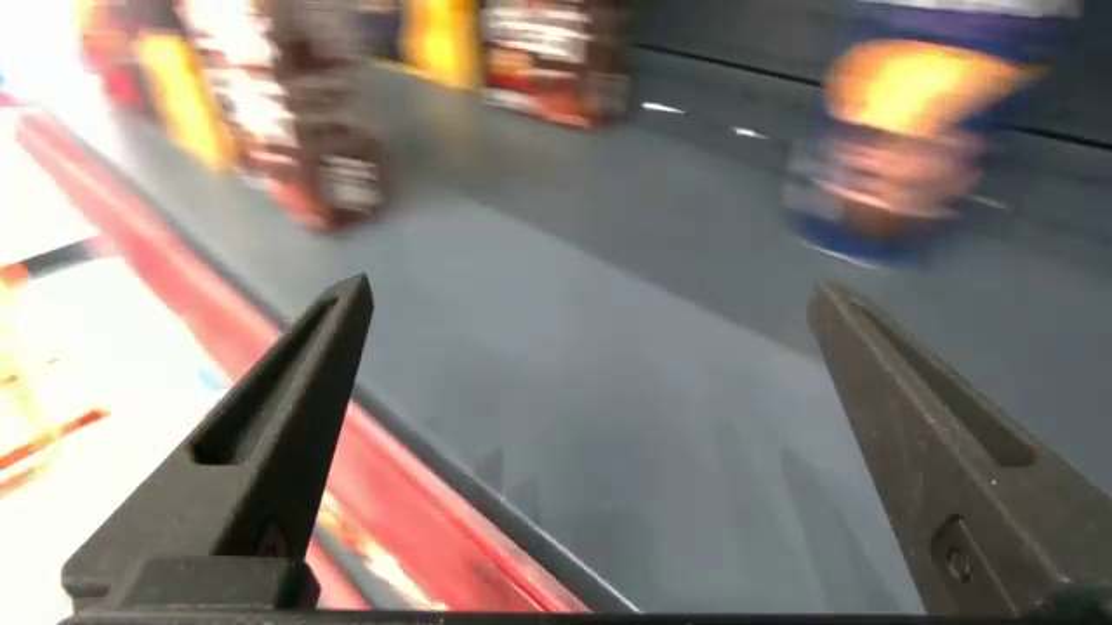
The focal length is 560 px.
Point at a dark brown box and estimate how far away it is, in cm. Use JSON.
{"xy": [553, 40], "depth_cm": 41.7}
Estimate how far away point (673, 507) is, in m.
0.202
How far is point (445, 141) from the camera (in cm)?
41.9
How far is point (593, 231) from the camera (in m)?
0.326
